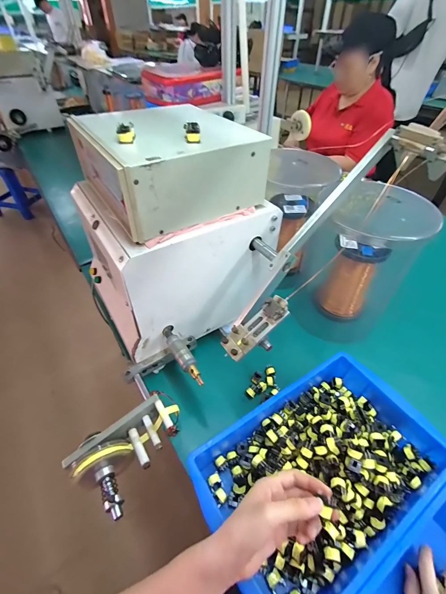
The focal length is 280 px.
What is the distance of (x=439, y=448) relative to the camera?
1.408 feet

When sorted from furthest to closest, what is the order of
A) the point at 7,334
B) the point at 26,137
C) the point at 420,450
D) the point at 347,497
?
the point at 26,137 → the point at 7,334 → the point at 420,450 → the point at 347,497

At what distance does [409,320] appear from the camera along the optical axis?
1.02 metres

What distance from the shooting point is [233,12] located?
28.80 inches

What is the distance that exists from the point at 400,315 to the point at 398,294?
3.15 inches

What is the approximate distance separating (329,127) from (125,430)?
4.666 ft

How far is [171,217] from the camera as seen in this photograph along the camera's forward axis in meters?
0.42

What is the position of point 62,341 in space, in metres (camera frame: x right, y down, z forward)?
(-0.923, 0.259, 1.607)

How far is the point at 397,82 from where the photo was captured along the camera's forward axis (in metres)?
1.68

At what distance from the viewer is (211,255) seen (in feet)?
1.60

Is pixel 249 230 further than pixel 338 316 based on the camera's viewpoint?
No

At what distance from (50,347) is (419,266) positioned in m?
1.83

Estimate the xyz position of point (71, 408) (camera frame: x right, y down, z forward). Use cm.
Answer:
(-88.2, 65.3, 162.7)

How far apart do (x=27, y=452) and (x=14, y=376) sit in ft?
1.35

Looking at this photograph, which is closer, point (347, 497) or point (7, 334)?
point (347, 497)

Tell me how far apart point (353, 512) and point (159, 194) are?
527mm

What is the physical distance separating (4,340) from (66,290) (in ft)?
1.27

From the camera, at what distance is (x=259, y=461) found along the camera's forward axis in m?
0.44

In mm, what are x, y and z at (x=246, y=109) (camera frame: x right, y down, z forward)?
(71, -584, 867)

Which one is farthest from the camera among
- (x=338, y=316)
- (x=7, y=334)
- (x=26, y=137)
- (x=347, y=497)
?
(x=26, y=137)

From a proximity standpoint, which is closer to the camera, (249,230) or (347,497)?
(347,497)

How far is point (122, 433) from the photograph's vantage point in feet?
1.59

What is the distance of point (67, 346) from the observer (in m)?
1.62
